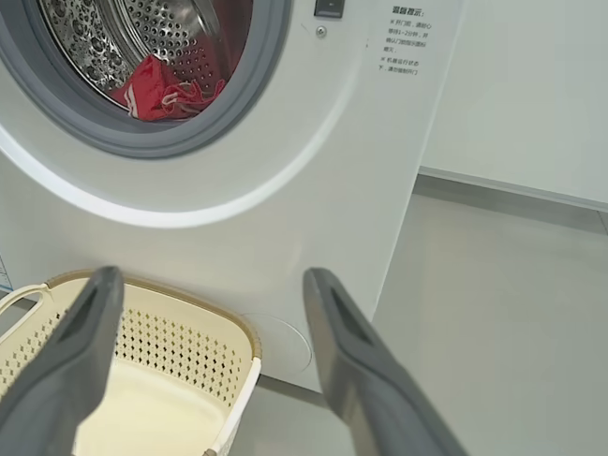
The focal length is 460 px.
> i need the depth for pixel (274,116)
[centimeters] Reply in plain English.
Pixel (274,116) has a depth from the camera of 41.3 centimeters.
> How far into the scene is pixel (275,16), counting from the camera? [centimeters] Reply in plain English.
From the lens, pixel (275,16) is about 37.6 centimeters away.
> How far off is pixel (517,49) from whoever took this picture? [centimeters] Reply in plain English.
By my estimate, pixel (517,49) is 87.7 centimeters from the camera.
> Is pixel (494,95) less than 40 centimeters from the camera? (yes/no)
no
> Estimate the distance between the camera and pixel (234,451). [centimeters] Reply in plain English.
The range from the camera to pixel (234,451) is 49.8 centimeters.
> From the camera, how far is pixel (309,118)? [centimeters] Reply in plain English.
In camera coordinates, pixel (309,118) has a depth of 40.6 centimeters.
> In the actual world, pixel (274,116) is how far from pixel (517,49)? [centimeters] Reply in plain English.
The actual distance between pixel (274,116) and pixel (517,49) is close to 62.4 centimeters.
